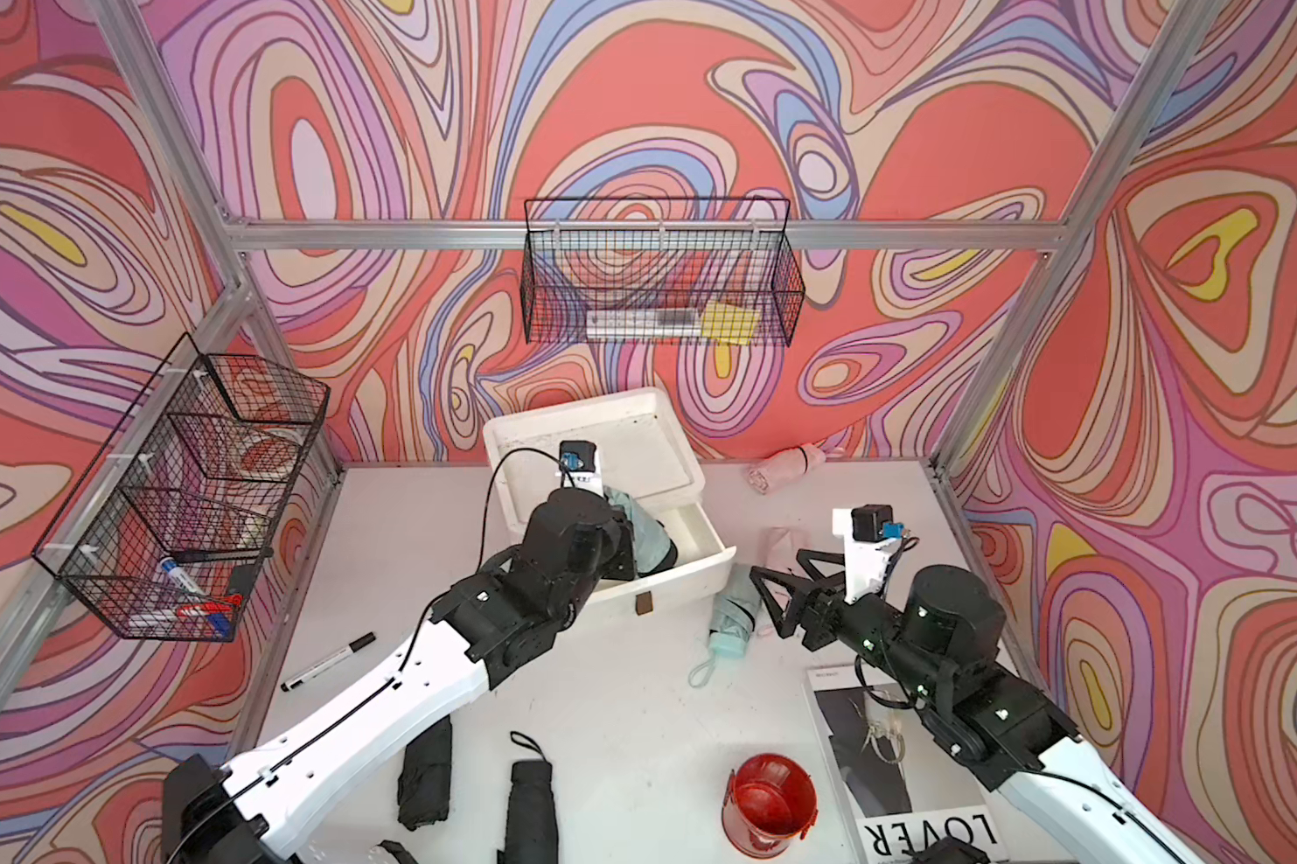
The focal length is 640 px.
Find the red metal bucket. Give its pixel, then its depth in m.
(771, 801), 0.824 m
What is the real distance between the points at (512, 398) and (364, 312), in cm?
27.7
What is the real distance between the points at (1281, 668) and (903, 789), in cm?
39.3
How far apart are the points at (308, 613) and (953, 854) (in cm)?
96.1
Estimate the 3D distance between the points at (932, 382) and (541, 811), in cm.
95.9
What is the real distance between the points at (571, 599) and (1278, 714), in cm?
71.7
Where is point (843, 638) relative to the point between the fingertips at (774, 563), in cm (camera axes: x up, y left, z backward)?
-6.8, -4.5, 8.5
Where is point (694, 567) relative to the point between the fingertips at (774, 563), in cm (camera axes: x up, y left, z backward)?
-1.1, 7.3, -10.7
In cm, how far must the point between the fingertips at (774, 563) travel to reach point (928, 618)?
20.3
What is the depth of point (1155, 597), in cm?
77.7
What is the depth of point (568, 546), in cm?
52.3
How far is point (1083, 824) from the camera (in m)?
0.46
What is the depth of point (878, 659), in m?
0.60
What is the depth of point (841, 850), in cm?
80.4
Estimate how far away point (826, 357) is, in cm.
109.9
